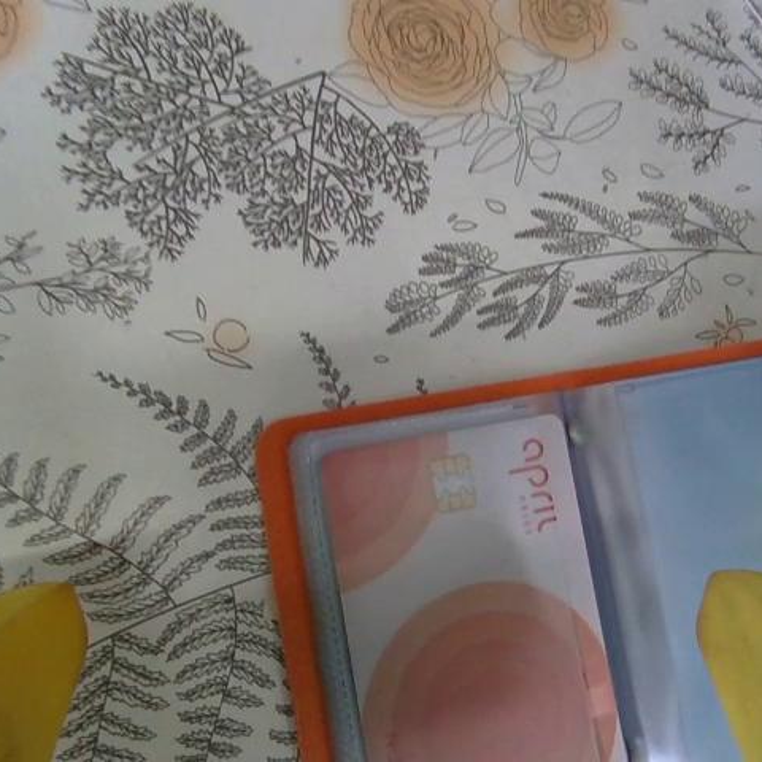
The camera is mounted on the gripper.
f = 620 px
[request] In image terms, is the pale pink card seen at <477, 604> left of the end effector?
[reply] no
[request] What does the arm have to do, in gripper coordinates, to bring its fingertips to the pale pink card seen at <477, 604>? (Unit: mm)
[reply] 19 mm right, 29 mm down, 30 mm forward
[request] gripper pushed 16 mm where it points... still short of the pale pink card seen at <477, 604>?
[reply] yes
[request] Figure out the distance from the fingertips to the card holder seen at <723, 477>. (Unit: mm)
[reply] 94 mm
